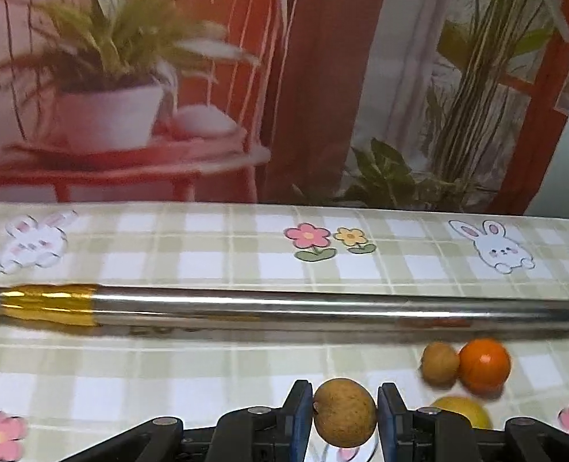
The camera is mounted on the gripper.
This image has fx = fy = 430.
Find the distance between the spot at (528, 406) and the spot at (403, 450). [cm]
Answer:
22.4 centimeters
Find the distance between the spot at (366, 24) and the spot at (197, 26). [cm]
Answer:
19.9 centimeters
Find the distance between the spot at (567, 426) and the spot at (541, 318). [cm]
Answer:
9.1 centimeters
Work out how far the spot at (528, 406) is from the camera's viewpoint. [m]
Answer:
0.249 meters
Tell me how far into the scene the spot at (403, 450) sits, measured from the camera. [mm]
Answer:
90 millimeters
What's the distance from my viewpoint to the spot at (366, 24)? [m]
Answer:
0.479 meters
